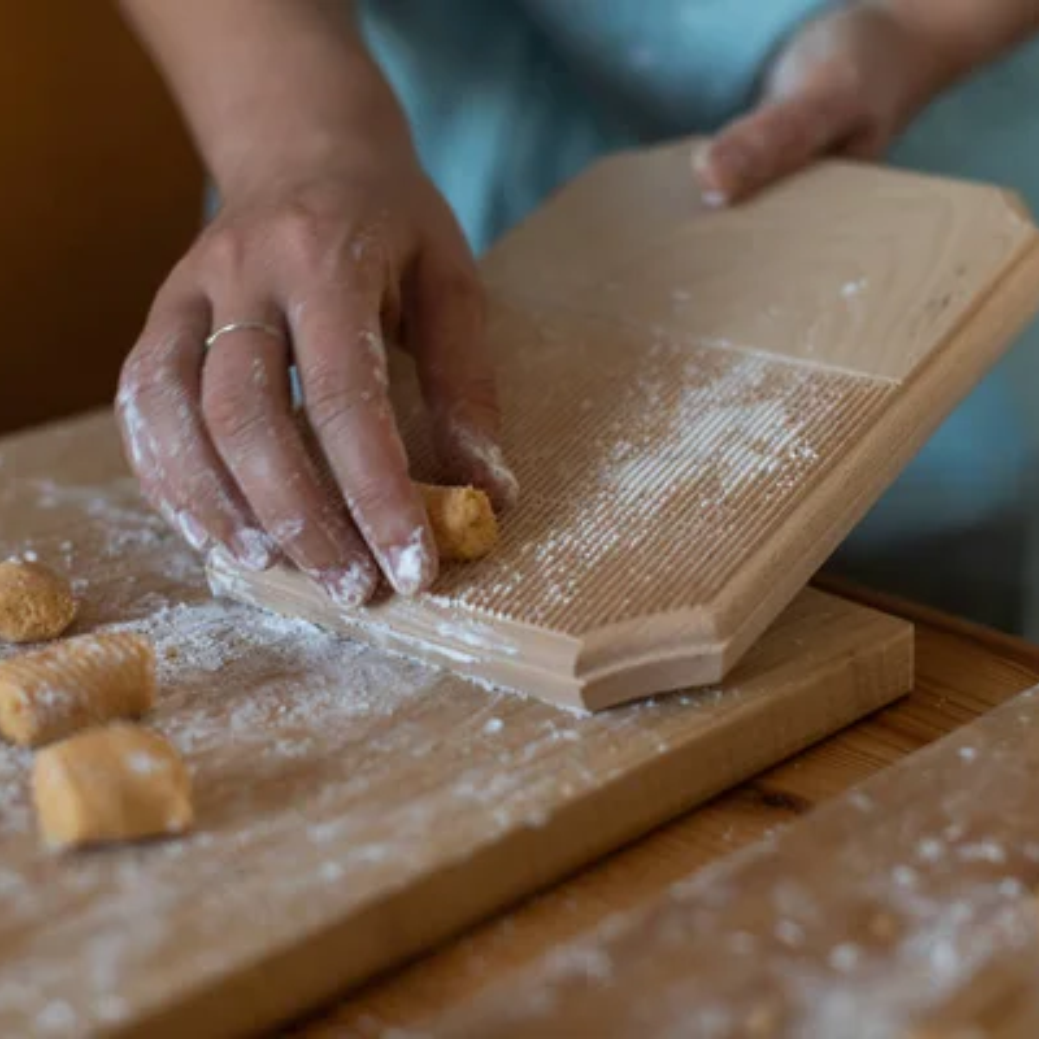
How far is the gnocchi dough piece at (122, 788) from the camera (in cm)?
48.8
